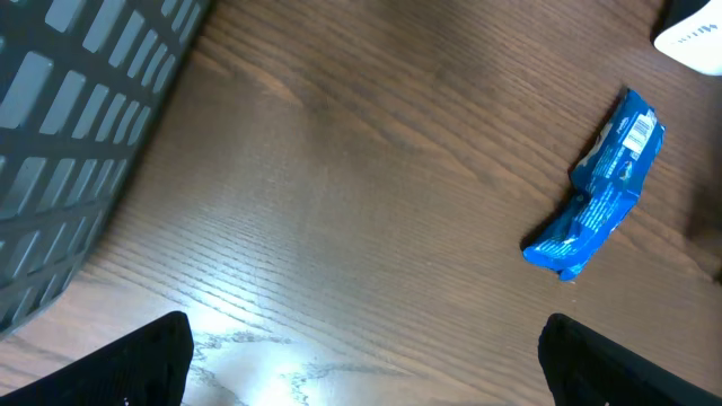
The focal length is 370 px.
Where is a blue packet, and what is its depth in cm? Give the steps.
Pixel: (607, 175)
Edges: (549, 268), (653, 114)
Size in the image = √((653 - 549)² + (268 - 114)²) = 186 px
Real size ≈ 15.9 cm
Depth = focal length · real size / size in the image = 370 · 15.9 / 186 = 31.6 cm
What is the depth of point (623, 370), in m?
0.068
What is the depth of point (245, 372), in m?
0.295
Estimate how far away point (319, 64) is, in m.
0.289
